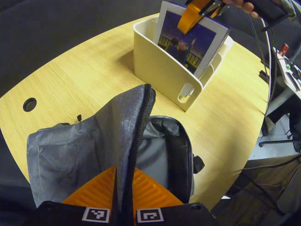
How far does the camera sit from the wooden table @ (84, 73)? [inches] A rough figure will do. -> 17 inches.
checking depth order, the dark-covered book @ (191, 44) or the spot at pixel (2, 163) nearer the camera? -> The dark-covered book @ (191, 44).
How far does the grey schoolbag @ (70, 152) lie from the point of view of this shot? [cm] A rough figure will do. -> 28 centimetres.
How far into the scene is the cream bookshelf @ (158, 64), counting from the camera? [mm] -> 351 millimetres.
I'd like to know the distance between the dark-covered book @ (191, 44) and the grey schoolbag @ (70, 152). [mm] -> 383 millimetres.
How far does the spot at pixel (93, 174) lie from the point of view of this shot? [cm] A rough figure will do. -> 27 centimetres.
